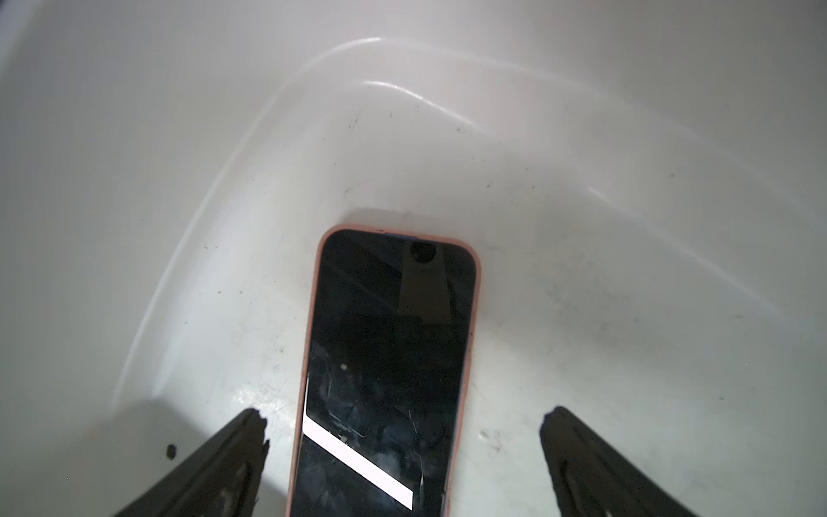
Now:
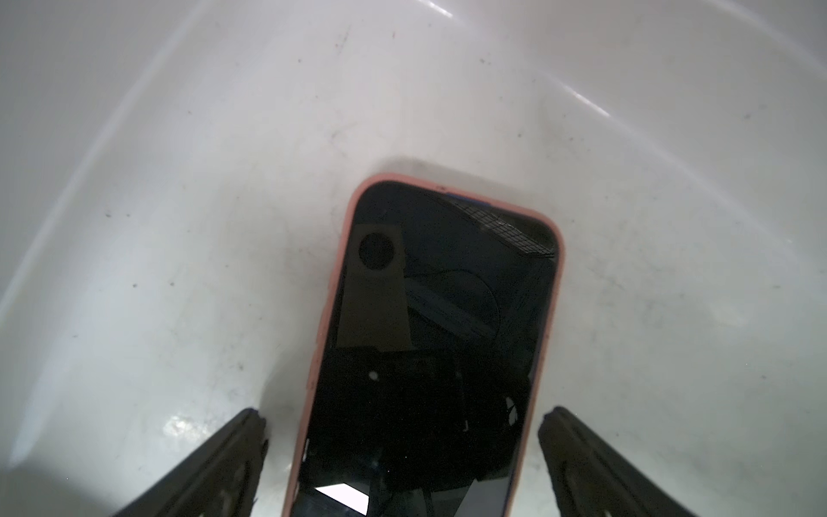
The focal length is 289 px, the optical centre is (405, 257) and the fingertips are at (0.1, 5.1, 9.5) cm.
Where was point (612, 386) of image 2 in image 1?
[566, 391]
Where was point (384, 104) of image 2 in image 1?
[382, 167]
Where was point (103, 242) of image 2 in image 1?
[202, 264]
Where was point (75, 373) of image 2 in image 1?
[185, 345]
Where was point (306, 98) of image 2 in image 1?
[328, 165]
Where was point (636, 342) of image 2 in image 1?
[590, 356]
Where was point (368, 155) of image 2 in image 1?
[369, 204]
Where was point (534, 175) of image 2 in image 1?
[499, 217]
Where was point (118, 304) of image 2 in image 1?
[210, 304]
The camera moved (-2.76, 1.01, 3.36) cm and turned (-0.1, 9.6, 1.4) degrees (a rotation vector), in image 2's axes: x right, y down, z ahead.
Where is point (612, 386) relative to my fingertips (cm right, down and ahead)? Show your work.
Match in image 1: (566, 391)
Lens distortion: small
Without the rotation = (566, 391) rotated by (0.1, -9.6, -1.4) degrees = (510, 377)
Disparity in x = 510 - 612 = -102 px
Pixels from centre = 510 - 405 = 105 px
Depth = (focal length × move right - pixels from centre × move ahead) / disparity = (289 × (-2.76) - 105 × 3.36) / (-102) = (-797.64 - 352.8) / (-102) = -1150.44 / (-102) = 11.3 cm
Right of the camera ≈ 8.1 cm
Down from the camera ≈ 4.7 cm
From the fingertips = (right, down, depth) - fingertips = (8.1, 4.7, 11.3) - (0.1, 5.1, 9.5) = (8.0, -0.4, 1.8) cm
Between the fingers? no
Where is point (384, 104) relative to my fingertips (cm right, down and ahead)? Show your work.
Match in image 1: (382, 167)
Lens distortion: small
Without the rotation = (382, 167) rotated by (0.1, -9.6, -1.4) degrees = (330, 165)
Disparity in y = 165 - 104 = 61 px
Pixels from centre = 165 - 257 = -92 px
Depth = (focal length × move down - pixels from centre × move ahead) / disparity = (289 × 1.01 - (-92) × 3.36) / 61 = (291.89 - (-309.12)) / 61 = 601.01 / 61 = 9.9 cm
Right of the camera ≈ -0.7 cm
Down from the camera ≈ -4.9 cm
From the fingertips = (right, down, depth) - fingertips = (-0.7, -4.9, 9.9) - (0.1, 5.1, 9.5) = (-0.8, -10.0, 0.4) cm
Between the fingers? no
